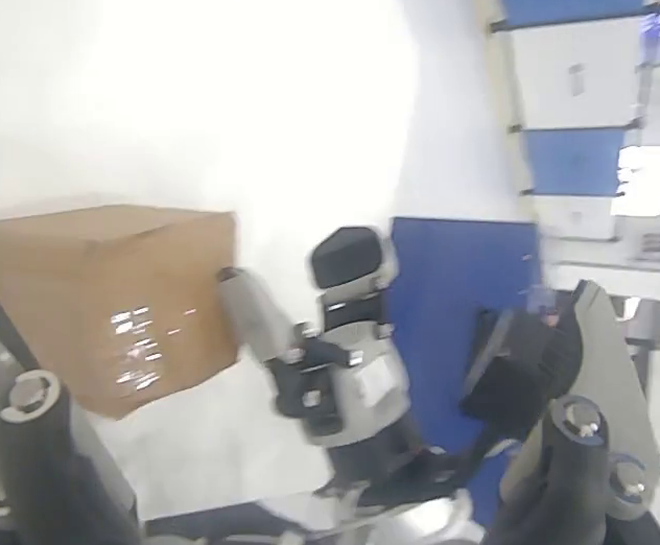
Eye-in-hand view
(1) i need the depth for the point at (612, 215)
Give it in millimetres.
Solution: Roughly 5199 millimetres.
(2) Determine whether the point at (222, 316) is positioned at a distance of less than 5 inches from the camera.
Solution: No
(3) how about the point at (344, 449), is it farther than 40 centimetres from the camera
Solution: No
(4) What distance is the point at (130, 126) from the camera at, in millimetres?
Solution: That's 289 millimetres.
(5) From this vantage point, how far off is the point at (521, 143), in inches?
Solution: 185.0 inches or so.
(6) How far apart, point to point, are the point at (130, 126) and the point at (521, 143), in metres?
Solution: That's roughly 4.941 metres.
